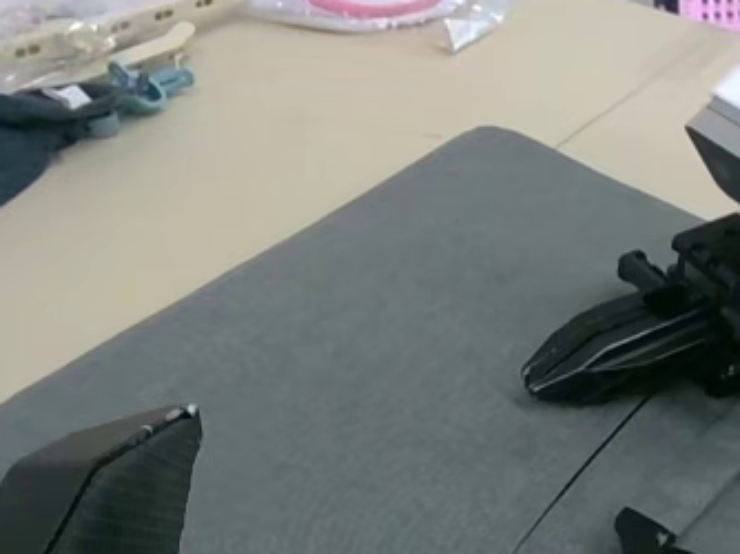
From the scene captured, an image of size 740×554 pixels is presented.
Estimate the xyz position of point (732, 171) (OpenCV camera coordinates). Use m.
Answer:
(0.124, -0.036, 0.294)

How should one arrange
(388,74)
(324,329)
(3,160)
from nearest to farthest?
(324,329), (3,160), (388,74)

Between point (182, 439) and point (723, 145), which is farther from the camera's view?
point (723, 145)

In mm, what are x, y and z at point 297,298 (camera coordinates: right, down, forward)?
(-32, 10, 399)

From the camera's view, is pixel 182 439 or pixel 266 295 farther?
pixel 266 295

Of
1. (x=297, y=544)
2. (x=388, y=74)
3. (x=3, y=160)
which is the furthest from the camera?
(x=388, y=74)

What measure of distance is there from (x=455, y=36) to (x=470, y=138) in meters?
0.248

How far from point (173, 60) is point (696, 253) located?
0.459 metres

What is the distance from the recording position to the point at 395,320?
381mm

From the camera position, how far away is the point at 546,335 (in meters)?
0.368

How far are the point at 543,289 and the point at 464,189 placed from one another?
105 mm

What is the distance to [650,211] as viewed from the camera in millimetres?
458

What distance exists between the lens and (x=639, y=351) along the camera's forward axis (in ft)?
1.085

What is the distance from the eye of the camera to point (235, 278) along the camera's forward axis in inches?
16.28

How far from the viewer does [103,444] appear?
8.3 centimetres

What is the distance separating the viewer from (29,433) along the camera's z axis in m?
0.328

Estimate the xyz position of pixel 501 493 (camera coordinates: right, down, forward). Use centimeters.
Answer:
(4.6, 7.5, 29.7)

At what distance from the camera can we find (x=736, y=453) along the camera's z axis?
0.311 metres

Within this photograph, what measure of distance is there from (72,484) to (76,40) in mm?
612

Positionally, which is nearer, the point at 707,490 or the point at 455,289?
the point at 707,490

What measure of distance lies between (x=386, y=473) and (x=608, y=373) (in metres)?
0.095

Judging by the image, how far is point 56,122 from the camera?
0.574m

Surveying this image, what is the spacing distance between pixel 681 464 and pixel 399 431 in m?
0.104
